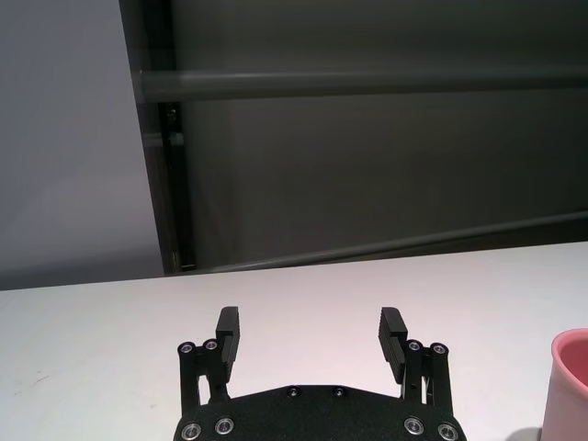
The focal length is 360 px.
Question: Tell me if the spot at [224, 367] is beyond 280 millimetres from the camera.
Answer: No.

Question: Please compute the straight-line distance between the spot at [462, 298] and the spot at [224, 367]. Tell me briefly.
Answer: roughly 323 millimetres

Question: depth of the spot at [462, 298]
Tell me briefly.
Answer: Maybe 384 millimetres.

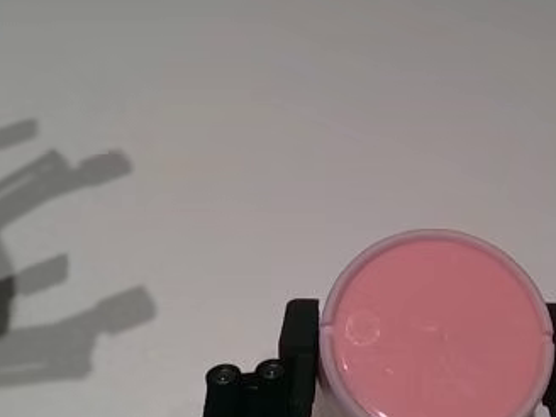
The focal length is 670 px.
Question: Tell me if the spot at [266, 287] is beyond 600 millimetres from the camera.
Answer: No.

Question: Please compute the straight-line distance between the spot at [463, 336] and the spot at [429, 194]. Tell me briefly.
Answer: roughly 135 millimetres

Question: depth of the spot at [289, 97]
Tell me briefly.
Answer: Maybe 315 millimetres.

